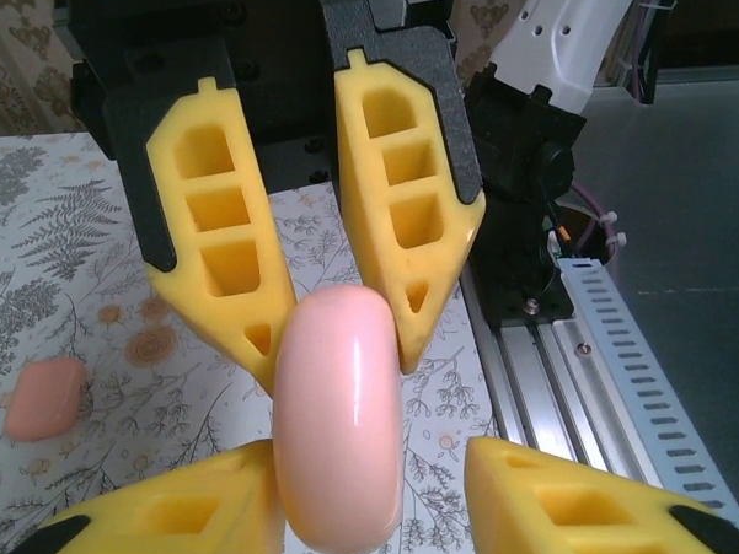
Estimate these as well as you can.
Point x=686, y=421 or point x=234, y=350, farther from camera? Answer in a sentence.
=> Point x=686, y=421 sits farther back.
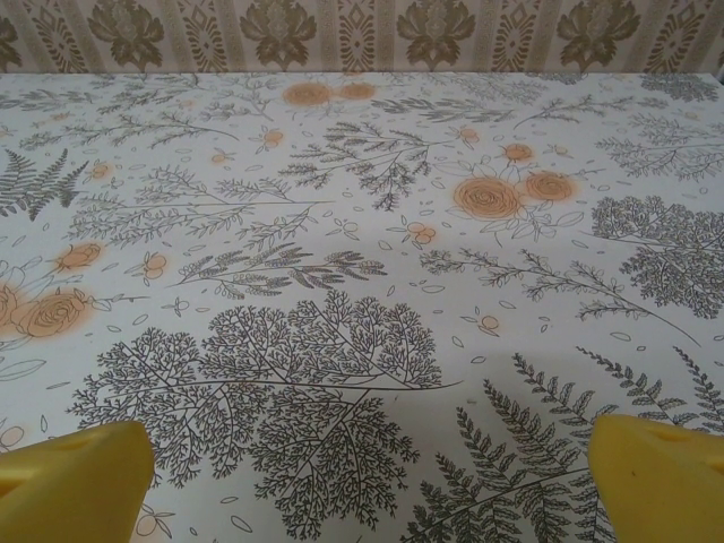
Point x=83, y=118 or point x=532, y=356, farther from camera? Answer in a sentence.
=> Point x=83, y=118 sits farther back.
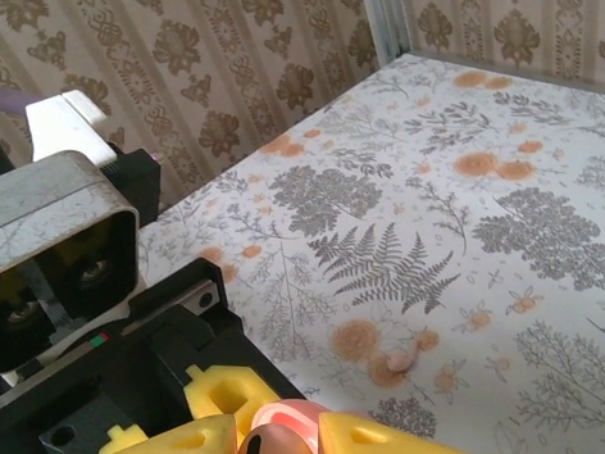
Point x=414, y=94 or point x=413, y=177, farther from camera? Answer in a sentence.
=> Point x=414, y=94 sits farther back.
